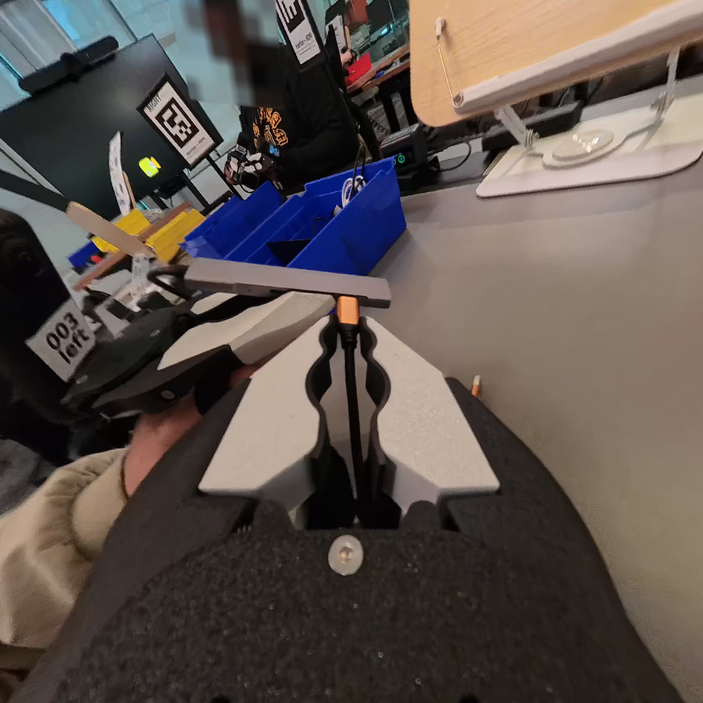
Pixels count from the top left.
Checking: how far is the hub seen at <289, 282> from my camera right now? Around 15.4 cm
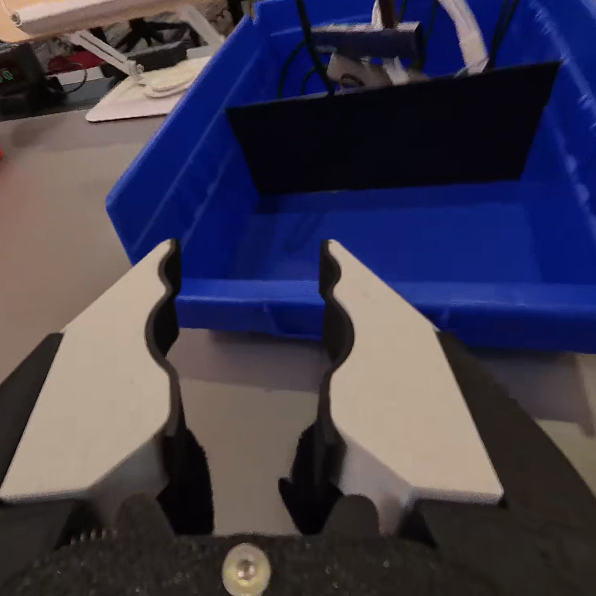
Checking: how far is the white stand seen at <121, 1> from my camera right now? Around 37.1 cm
